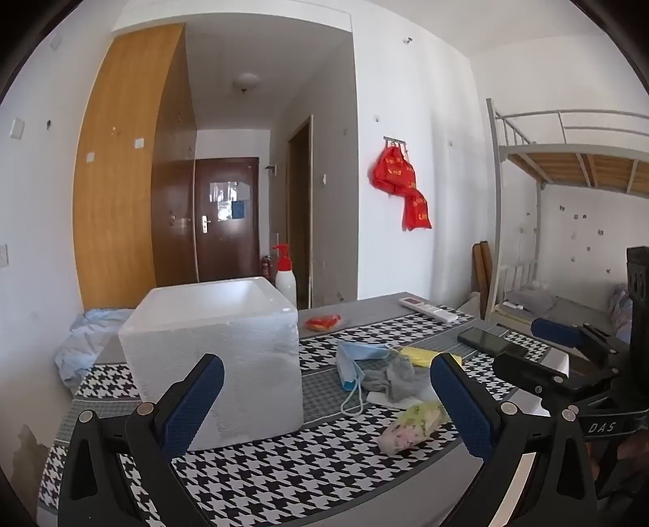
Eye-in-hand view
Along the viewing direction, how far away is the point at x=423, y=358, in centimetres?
Estimated at 38.4 cm.
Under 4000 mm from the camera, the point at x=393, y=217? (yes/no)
yes
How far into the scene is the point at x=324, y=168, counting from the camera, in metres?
About 1.901 m.
